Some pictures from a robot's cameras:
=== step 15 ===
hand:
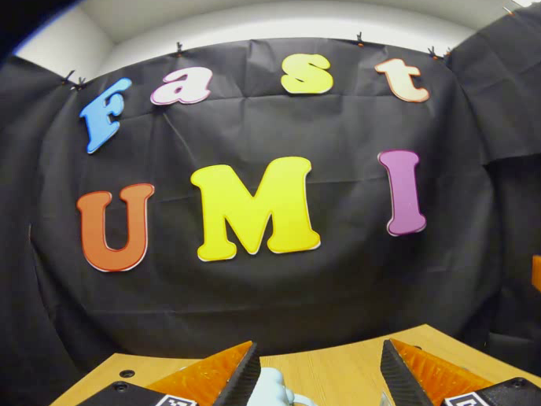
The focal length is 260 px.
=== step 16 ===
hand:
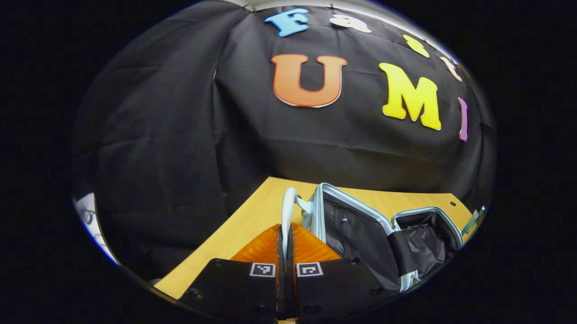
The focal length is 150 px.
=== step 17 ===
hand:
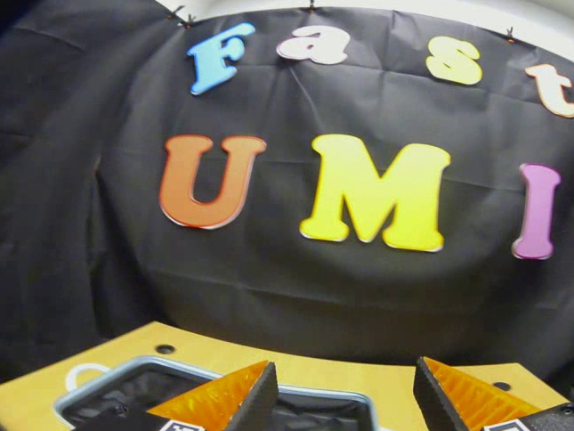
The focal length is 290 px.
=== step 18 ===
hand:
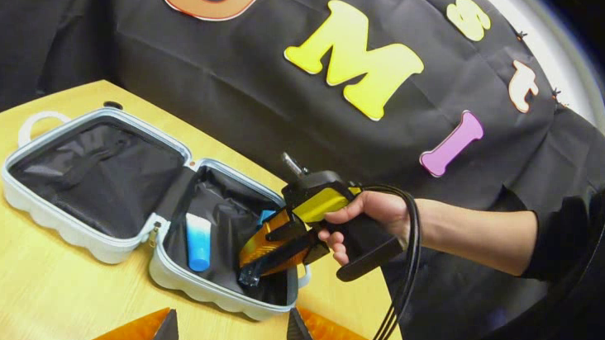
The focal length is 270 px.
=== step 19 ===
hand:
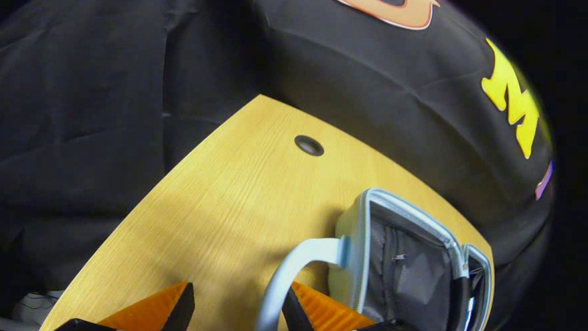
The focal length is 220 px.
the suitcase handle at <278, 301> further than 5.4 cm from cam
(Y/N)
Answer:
Y
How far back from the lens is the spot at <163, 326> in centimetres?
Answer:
5.7 cm
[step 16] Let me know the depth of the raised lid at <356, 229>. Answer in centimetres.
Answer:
23.7 cm
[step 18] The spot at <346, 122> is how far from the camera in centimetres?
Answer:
75.7 cm
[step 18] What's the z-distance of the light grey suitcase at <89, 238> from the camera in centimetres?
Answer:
20.7 cm
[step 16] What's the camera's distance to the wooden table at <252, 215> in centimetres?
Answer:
35.3 cm
